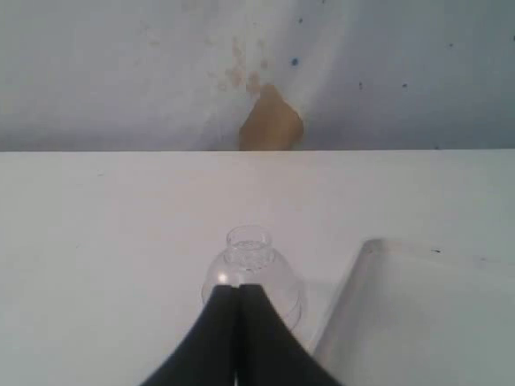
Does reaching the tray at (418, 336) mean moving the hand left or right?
Right.
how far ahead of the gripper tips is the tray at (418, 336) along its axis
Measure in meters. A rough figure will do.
0.20 meters.
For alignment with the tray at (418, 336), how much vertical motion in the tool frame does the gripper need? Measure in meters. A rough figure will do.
Down: 0.17 meters.
